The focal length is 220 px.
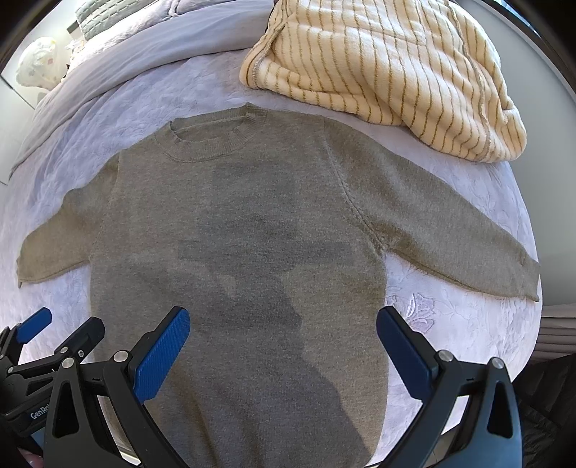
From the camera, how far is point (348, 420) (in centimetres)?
14.4

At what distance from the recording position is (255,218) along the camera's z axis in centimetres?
20.6

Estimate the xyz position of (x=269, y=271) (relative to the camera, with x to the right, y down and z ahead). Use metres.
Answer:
(-0.012, 0.021, 0.192)

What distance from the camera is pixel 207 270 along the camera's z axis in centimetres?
19.4

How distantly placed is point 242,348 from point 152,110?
367mm

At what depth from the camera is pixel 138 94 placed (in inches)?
11.36

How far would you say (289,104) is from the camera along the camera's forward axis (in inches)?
10.08

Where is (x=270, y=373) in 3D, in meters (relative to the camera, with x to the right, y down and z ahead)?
(-0.010, 0.105, 0.162)

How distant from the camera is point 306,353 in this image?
6.66 inches

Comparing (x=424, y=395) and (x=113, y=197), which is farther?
(x=113, y=197)

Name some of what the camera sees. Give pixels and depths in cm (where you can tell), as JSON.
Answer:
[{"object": "bedspread", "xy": [467, 324]}, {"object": "small grey-brown knit sweater", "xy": [244, 230], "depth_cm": 20.4}]

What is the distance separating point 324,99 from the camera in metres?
0.25

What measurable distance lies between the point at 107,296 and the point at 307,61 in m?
0.39

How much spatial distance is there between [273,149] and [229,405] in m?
0.26

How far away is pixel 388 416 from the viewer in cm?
14.9

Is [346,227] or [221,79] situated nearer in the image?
[346,227]

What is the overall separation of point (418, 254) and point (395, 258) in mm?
28

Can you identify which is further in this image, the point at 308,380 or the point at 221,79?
the point at 221,79
